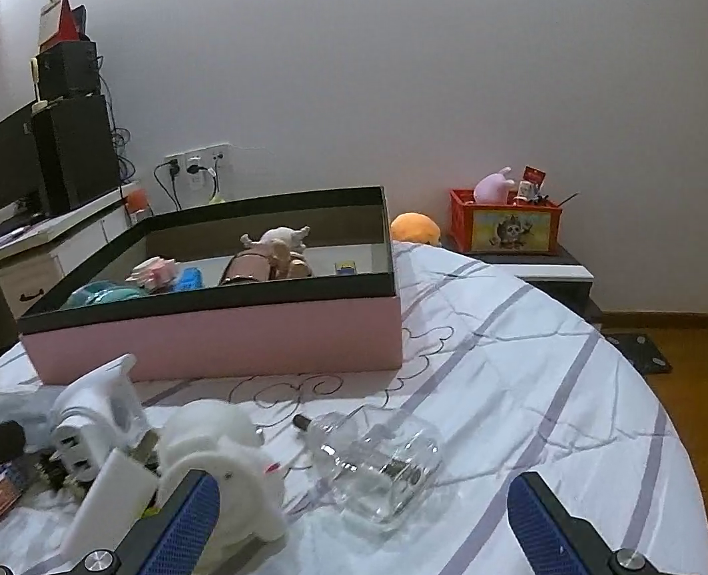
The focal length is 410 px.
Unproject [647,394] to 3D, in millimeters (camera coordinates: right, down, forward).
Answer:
(171, 53, 189)

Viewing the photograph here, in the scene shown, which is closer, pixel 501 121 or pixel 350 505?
pixel 350 505

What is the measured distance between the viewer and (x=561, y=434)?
0.169 meters

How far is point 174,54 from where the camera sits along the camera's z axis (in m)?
1.166

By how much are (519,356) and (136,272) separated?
33.7cm

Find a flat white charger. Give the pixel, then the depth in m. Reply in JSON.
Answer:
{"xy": [110, 504], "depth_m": 0.116}

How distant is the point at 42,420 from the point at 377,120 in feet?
4.241

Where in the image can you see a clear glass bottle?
(383,464)

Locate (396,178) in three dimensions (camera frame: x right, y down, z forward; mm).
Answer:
(140, -371, 1356)

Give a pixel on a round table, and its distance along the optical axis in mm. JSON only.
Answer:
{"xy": [503, 378], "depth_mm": 213}

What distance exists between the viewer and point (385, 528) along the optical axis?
0.448 feet

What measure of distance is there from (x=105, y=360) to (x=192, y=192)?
4.135ft

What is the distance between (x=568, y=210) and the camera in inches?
53.54

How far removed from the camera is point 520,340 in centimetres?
24.4

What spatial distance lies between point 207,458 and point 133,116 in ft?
5.019

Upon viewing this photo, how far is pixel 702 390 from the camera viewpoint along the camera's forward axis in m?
1.109

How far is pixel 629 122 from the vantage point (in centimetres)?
119.3

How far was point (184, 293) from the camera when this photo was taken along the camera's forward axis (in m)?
0.221

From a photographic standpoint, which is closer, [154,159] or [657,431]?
[657,431]

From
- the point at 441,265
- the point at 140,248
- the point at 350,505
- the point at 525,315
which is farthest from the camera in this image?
the point at 140,248
